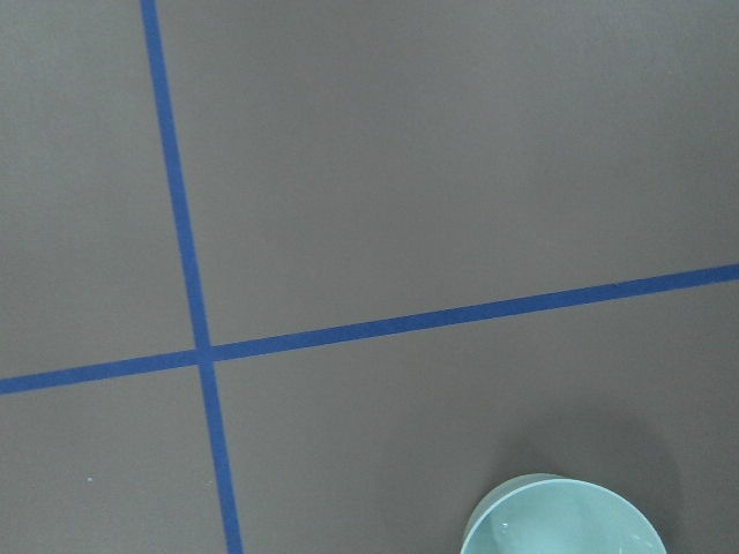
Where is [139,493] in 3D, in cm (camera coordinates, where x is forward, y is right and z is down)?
(35.4, -15.2, 14.2)

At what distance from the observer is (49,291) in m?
0.356

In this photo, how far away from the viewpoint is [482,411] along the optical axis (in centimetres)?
35.0

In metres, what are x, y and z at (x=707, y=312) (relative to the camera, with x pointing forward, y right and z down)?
(0.347, 0.219, 0.021)

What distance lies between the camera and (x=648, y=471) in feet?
1.138

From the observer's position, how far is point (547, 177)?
0.350 meters

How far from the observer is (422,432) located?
0.350 m

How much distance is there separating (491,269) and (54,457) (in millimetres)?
315

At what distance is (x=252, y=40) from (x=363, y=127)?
0.094 m

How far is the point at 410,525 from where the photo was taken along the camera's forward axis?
1.148 feet

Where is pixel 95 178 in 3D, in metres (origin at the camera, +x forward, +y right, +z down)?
(0.356, -0.182, -0.067)

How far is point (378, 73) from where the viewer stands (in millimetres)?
353

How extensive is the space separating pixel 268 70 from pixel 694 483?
388 millimetres

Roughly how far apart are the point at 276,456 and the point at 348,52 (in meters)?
0.270

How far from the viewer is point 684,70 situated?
1.142 feet

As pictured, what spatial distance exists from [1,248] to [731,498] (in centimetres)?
50.8

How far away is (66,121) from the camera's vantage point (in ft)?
1.171

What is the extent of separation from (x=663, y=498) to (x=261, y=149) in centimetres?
34.7
